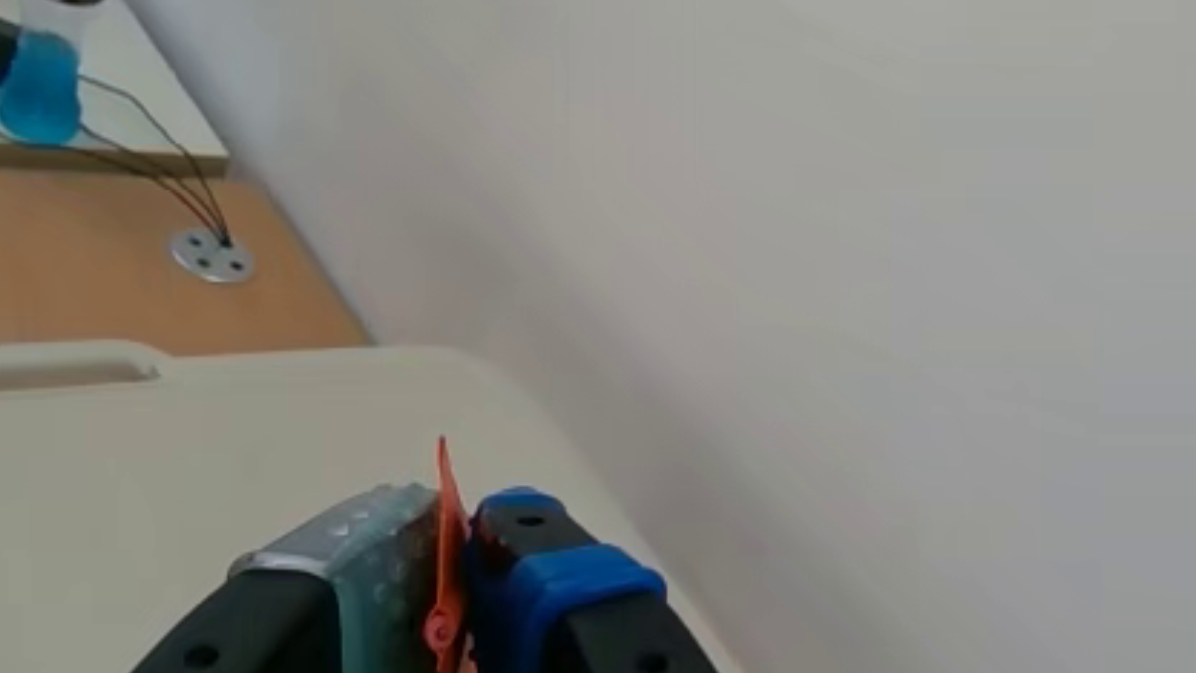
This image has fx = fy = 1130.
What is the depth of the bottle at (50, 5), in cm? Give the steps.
Physical size ≈ 5.8 cm
Edge pixels: (20, 0), (94, 13)
Size in the image = √((94 - 20)² + (13 - 0)²) = 75 px
Distance = focal length × physical size / size in the image = 1130 × 5.8 / 75 = 87.4 cm
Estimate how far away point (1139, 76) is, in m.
0.538
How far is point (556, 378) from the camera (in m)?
0.863
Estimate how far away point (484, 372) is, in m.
0.666
